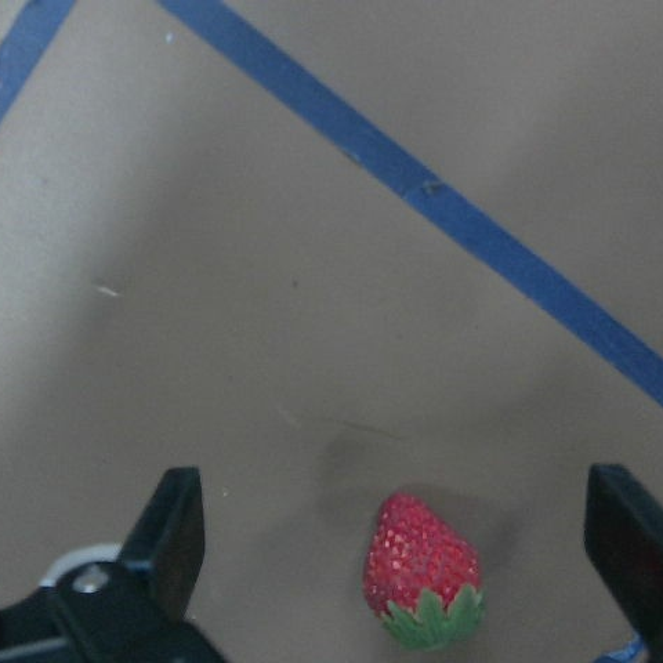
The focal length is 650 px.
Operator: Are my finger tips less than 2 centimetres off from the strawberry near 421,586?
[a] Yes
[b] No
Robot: b
